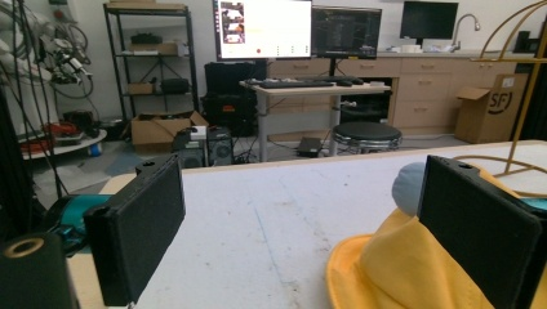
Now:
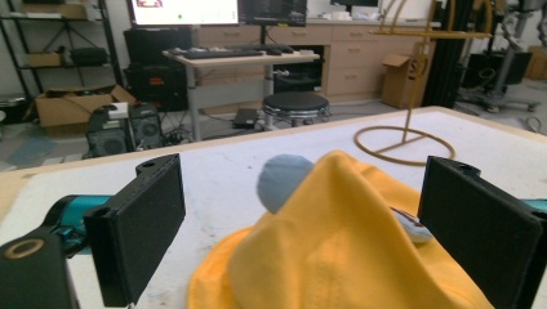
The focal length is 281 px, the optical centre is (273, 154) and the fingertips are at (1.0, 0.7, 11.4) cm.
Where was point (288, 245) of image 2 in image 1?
[433, 241]
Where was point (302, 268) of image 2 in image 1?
[448, 264]
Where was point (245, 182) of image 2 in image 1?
[345, 196]
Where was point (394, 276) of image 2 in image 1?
out of view
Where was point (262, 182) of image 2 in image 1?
[399, 185]
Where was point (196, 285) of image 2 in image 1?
[333, 274]
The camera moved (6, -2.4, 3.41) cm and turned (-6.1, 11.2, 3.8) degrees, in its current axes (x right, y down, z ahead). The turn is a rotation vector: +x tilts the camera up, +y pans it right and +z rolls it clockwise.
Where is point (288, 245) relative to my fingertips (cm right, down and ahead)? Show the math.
Match in image 1: (433, 241)
Lens distortion: small
Without the rotation = (433, 241) rotated by (6.1, -11.2, -3.8) degrees = (368, 195)
Shift in x = 368 − 288 = 80 px
Pixels from centre = 368 − 273 = 95 px
Depth = (focal length × move right − pixels from centre × move ahead) / shift = (281 × 6 − 95 × 3.41) / 80 = (1686 − 323.95) / 80 = 1362.05 / 80 = 17.0 cm
Right of the camera = (x − centre x) × depth / focal length = (288 − 273) × 17.0 / 281 = 0.9 cm
Down from the camera = (y − centre y) × depth / focal length = (245 − 154) × 17.0 / 281 = 5.5 cm
Offset = (right, down, depth) − fingertips = (0.9, 5.5, 17.0) − (1.0, 0.7, 11.4) = (-0.1, 4.8, 5.6) cm
Is that point where the fingertips would close? no
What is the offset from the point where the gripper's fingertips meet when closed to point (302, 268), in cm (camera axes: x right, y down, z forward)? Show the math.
Match in image 1: (448, 264)
Lens distortion: small
Without the rotation = (448, 264) rotated by (6.1, -11.2, -3.8) degrees = (380, 214)
Shift in x = 380 − 302 = 78 px
Pixels from centre = 380 − 273 = 107 px
Depth = (focal length × move right − pixels from centre × move ahead) / shift = (281 × 6 − 107 × 3.41) / 78 = (1686 − 364.87) / 78 = 1321.13 / 78 = 16.9 cm
Right of the camera = (x − centre x) × depth / focal length = (302 − 273) × 16.9 / 281 = 1.7 cm
Down from the camera = (y − centre y) × depth / focal length = (268 − 154) × 16.9 / 281 = 6.9 cm
Offset = (right, down, depth) − fingertips = (1.7, 6.9, 16.9) − (1.0, 0.7, 11.4) = (0.7, 6.2, 5.5) cm
Is that point where the fingertips would close? no
